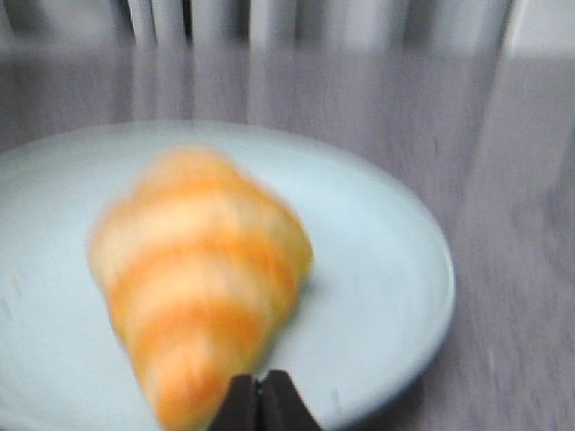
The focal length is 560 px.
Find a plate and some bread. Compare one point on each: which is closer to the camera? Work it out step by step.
Plate: at (0, 300), depth ≈ 22.2 cm
Bread: at (201, 257), depth ≈ 18.9 cm
Compare the depths: 18.9 < 22.2
Closer to the camera: bread
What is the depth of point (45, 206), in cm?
26.8
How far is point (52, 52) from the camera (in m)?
0.51
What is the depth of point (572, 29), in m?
0.57
